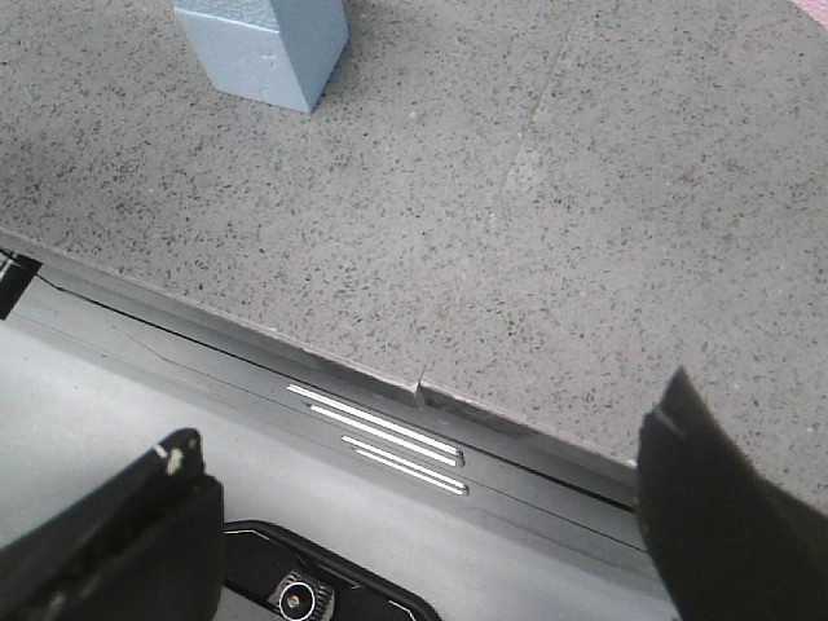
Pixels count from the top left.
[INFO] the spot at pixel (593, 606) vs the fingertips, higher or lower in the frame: Lower.
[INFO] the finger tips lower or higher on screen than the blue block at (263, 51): Lower.
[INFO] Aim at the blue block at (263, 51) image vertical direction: Up.
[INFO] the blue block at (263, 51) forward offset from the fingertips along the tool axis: 24 centimetres.
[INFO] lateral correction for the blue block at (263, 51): Left.
